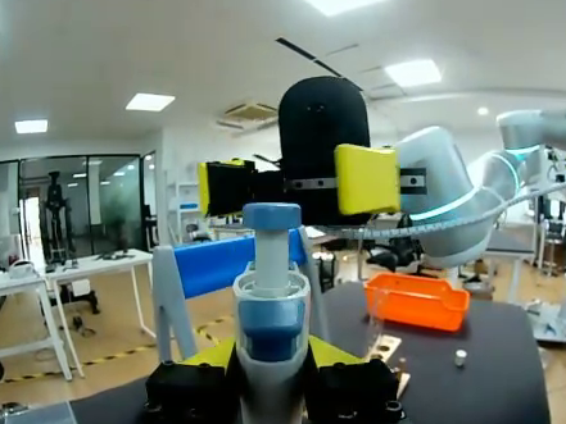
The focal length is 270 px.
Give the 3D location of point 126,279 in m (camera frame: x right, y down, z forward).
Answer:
(-2.374, 0.996, 3.558)

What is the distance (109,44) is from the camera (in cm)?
179.3

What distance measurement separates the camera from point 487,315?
1.897ft

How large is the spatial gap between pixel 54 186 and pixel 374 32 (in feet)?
11.652

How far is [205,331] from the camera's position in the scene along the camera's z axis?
210.5 cm

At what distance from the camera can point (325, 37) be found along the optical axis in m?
2.218

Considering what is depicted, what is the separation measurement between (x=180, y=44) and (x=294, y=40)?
109.4 centimetres

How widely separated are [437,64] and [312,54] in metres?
1.460

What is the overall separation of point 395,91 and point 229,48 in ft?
8.039

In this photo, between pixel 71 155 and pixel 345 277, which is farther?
pixel 71 155

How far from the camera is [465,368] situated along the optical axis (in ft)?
1.263

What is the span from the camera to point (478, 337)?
18.97 inches

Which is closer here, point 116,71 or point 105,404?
point 105,404

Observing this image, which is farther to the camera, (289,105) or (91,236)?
(91,236)

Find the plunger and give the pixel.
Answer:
[271, 218]

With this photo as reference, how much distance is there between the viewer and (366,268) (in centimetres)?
366.0

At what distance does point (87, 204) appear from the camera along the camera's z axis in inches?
179.01

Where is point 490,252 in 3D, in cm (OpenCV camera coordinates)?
(142.4, 23.9, 145.0)
